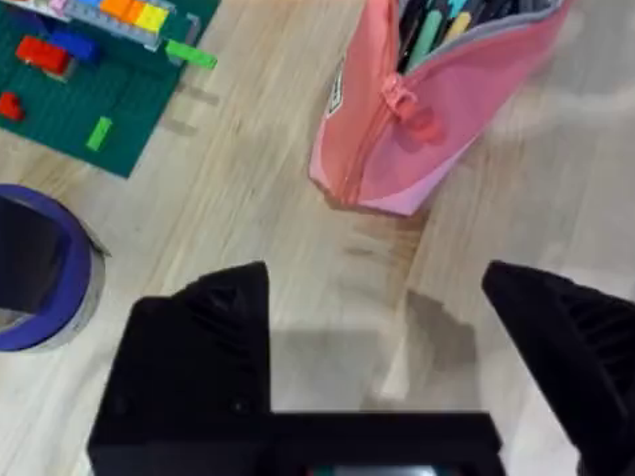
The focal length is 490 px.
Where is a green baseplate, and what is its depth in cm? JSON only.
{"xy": [120, 88], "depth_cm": 35.2}
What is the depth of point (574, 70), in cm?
35.6
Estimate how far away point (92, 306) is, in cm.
30.9
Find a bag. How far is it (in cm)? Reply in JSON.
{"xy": [402, 123], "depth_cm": 25.8}
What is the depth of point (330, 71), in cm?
35.8
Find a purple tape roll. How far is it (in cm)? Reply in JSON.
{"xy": [40, 327], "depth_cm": 27.3}
